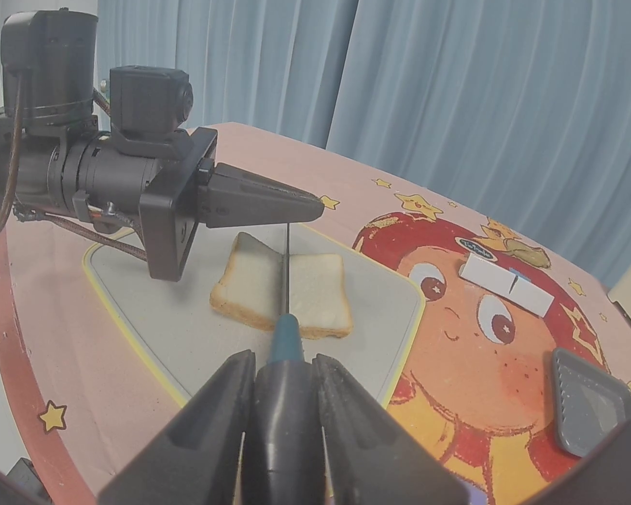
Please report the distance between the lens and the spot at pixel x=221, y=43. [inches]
Approximately 40.1 inches.
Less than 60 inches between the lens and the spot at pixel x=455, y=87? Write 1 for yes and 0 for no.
1
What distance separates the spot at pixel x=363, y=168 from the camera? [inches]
Approximately 19.1 inches.
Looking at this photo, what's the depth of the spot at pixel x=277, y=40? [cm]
Approximately 89.7 centimeters.
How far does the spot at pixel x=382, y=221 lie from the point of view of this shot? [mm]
Approximately 327 millimeters.
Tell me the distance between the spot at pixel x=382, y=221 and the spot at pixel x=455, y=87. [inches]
Approximately 29.4 inches.
